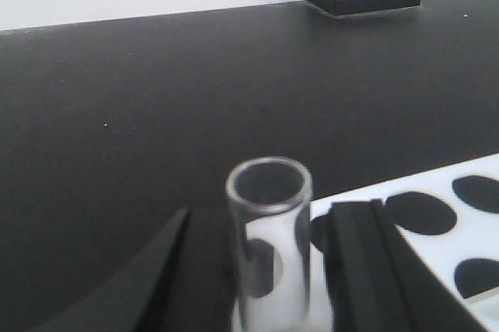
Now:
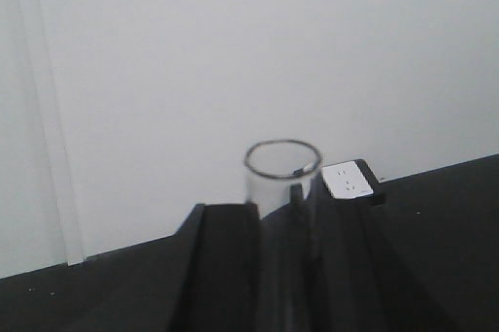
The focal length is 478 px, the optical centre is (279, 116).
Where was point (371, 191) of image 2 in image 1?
out of view
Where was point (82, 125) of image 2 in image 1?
out of view
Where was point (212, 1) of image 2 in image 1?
out of view
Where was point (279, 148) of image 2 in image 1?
moved
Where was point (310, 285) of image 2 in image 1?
on the gripper
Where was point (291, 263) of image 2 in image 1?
moved
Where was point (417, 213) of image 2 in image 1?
[464, 16]
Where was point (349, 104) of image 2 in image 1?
out of view
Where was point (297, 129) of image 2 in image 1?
out of view
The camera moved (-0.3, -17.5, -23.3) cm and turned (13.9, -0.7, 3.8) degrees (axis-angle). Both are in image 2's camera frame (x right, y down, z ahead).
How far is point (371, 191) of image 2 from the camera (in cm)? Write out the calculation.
In image 1: out of view, so can't triangulate
Depth ~ 94.3 cm
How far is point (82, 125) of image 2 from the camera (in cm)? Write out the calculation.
In image 1: out of view, so can't triangulate
Depth ~ 76.5 cm
